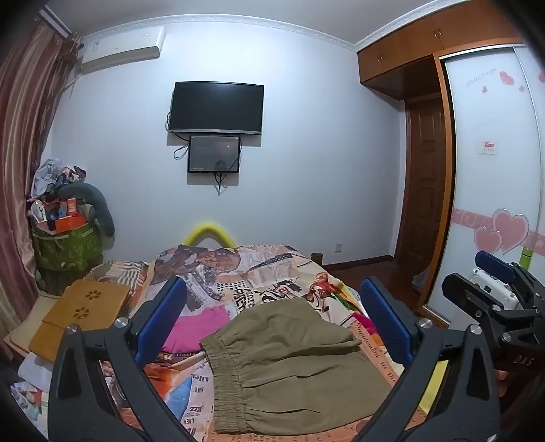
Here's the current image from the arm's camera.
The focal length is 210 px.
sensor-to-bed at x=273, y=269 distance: 885 mm.
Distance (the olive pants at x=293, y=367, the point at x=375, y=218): 2167 mm.
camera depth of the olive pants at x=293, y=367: 359 mm.
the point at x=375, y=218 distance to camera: 2192 mm.
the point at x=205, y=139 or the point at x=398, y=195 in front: The point at x=205, y=139.
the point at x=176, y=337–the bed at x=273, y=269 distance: 499 mm.
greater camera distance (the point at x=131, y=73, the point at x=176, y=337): The point at x=131, y=73.
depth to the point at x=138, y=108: 1276 mm.
